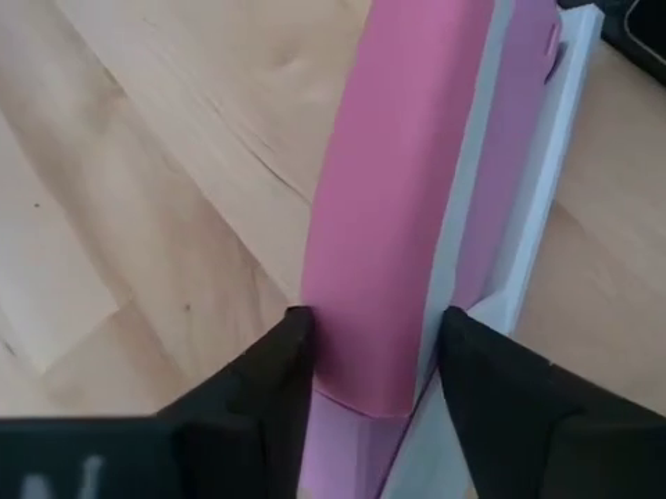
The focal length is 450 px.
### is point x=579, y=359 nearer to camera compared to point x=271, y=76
Yes.

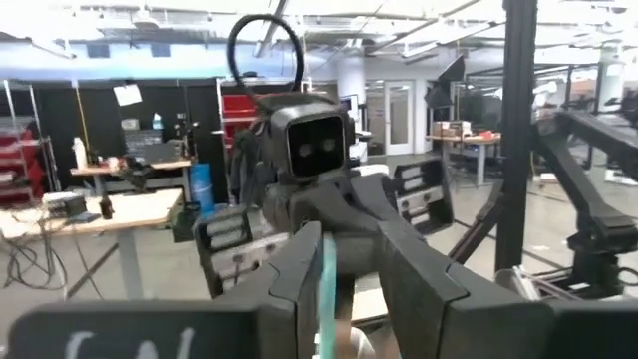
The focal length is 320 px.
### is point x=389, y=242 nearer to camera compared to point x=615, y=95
Yes.

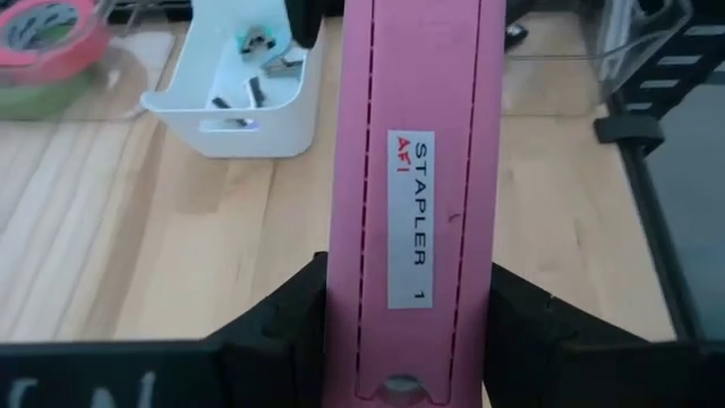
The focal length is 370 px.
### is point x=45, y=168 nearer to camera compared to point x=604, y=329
No.

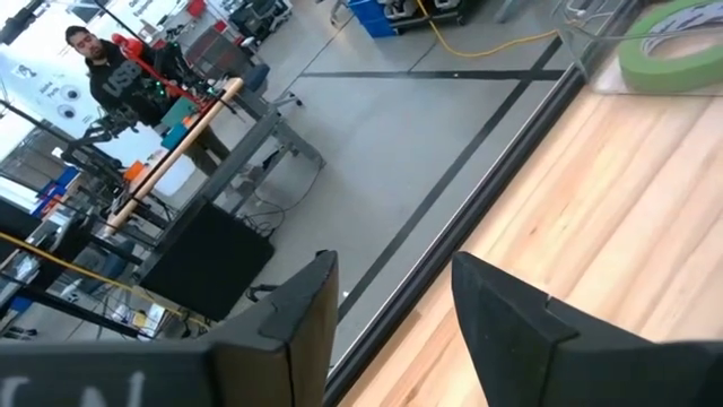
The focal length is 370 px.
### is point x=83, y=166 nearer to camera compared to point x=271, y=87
Yes.

